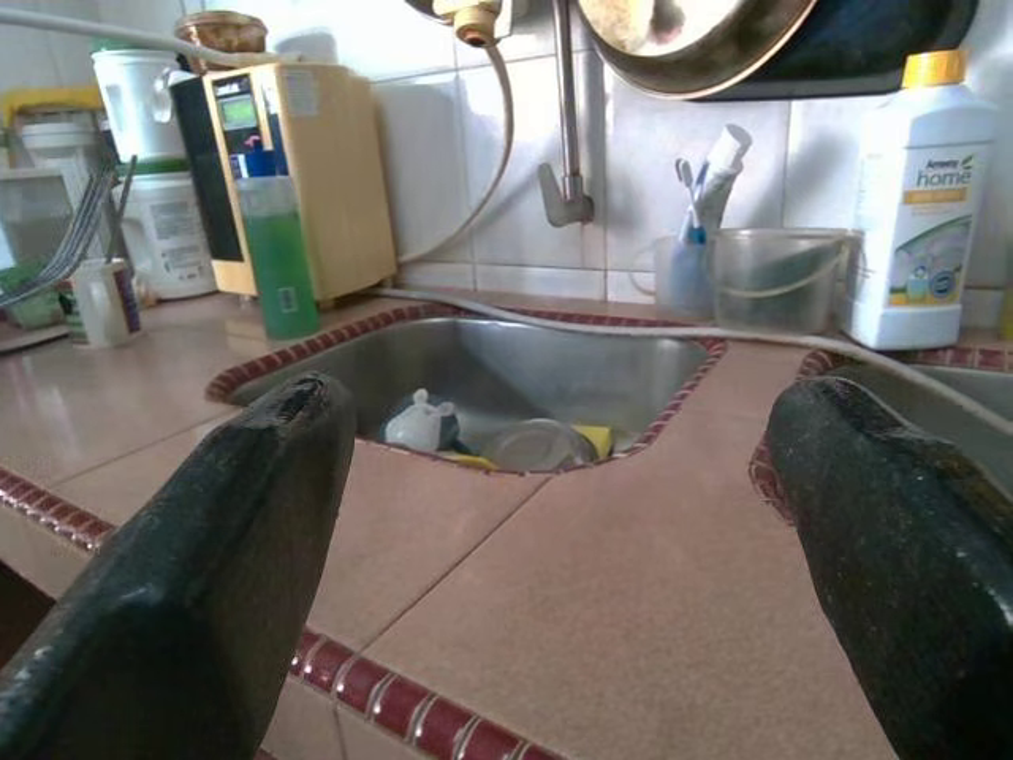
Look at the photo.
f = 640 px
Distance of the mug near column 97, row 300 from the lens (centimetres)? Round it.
68
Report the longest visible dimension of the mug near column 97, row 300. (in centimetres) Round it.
10
